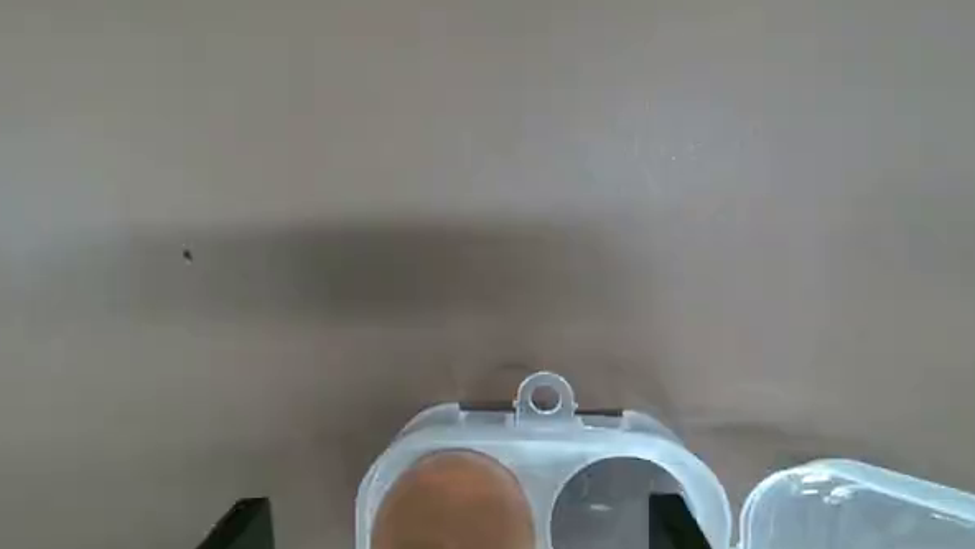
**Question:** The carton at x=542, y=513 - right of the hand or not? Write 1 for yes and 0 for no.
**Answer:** 1

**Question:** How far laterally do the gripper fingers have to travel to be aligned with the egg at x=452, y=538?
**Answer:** Just about 0.4 cm left.

